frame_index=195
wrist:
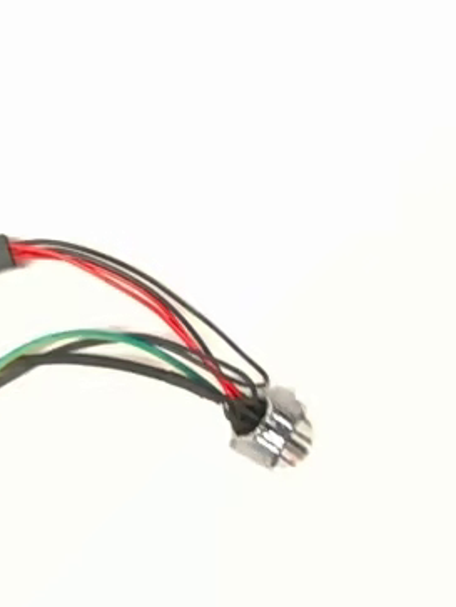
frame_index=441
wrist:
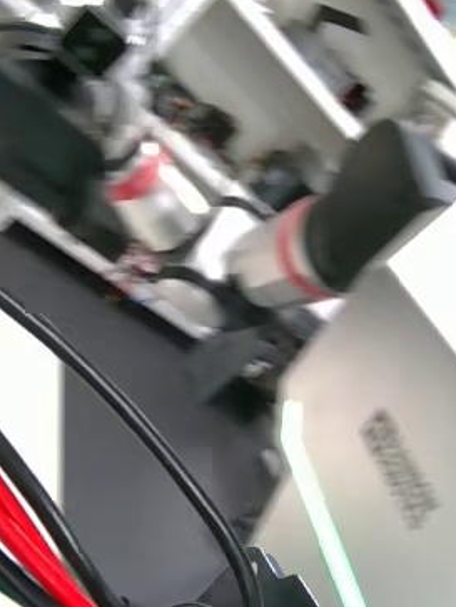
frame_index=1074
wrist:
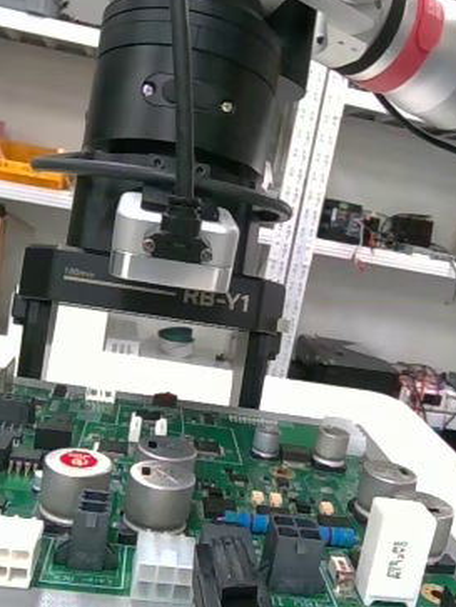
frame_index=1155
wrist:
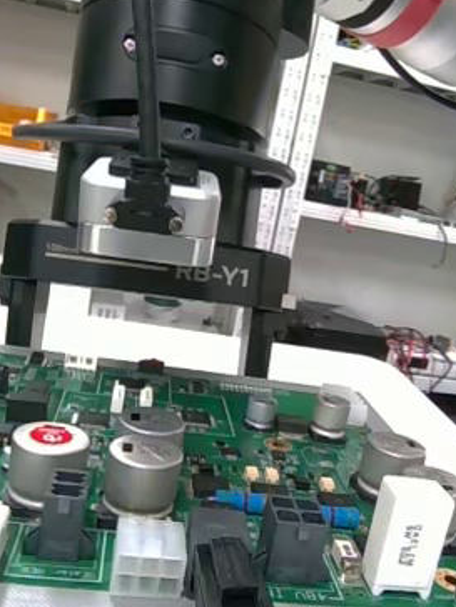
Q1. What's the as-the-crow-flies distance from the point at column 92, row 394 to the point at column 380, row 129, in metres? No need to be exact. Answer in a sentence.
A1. The estimated distance from the point at column 380, row 129 to the point at column 92, row 394 is 2.94 m.

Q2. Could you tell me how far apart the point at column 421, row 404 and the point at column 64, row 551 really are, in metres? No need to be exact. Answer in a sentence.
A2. The distance from the point at column 421, row 404 to the point at column 64, row 551 is 0.70 m.

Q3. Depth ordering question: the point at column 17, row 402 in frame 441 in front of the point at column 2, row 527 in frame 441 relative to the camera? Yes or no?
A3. no

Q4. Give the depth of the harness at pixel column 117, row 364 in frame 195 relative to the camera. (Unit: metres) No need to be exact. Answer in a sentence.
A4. The range from the camera to the harness at pixel column 117, row 364 in frame 195 is 0.28 m.

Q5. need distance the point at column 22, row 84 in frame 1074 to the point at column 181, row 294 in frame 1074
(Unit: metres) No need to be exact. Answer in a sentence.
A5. Taking depth into account, the point at column 22, row 84 in frame 1074 and the point at column 181, row 294 in frame 1074 are 2.74 m apart.

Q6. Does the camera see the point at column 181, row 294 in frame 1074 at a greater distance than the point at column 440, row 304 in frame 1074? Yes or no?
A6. no

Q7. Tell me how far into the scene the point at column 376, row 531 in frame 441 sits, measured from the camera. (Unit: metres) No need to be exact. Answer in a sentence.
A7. Judging by eye, the point at column 376, row 531 in frame 441 is 0.28 m from the camera.

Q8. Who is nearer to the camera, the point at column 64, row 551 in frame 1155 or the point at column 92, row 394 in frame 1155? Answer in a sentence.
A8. Looking at the point at column 64, row 551 in frame 1155 and the point at column 92, row 394 in frame 1155, the camera sits closer to the point at column 64, row 551 in frame 1155.

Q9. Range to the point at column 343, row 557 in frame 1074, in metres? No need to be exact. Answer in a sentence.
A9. The range from the camera to the point at column 343, row 557 in frame 1074 is 0.18 m.

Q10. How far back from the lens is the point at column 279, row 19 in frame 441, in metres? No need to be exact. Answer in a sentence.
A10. The estimated depth of the point at column 279, row 19 in frame 441 from the camera is 2.84 m.

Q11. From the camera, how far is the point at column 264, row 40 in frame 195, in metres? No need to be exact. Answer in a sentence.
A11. The camera's distance to the point at column 264, row 40 in frame 195 comes out to 0.30 m.

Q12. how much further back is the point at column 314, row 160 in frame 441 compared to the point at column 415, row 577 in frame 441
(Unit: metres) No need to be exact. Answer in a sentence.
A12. Depth-wise, the point at column 314, row 160 in frame 441 exceeds the point at column 415, row 577 in frame 441 by 2.93 m.

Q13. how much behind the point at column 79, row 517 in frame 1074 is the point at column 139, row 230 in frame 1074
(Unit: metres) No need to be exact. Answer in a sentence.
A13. The additional distance from the camera to the point at column 139, row 230 in frame 1074, beyond the point at column 79, row 517 in frame 1074, is 0.06 m.

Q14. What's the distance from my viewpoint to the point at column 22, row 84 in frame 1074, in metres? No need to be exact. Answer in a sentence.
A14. The point at column 22, row 84 in frame 1074 sits 2.74 m from the camera.

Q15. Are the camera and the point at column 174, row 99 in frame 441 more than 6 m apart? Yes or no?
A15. no

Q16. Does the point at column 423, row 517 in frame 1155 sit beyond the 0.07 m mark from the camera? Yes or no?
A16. yes

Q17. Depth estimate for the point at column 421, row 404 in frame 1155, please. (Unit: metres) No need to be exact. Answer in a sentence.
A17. The z-distance from the camera to the point at column 421, row 404 in frame 1155 is 0.78 m.

